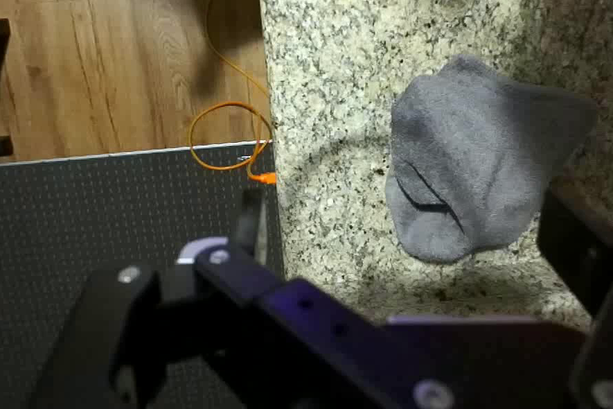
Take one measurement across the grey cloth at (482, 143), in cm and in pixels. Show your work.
True span: about 24.9 cm
Endpoints: (440, 262), (506, 78)
Span in the image = sqrt((506 - 440)^2 + (262 - 78)^2) = 195 px
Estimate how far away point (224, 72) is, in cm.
147.3
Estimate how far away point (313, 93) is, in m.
0.63
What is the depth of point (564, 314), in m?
0.62
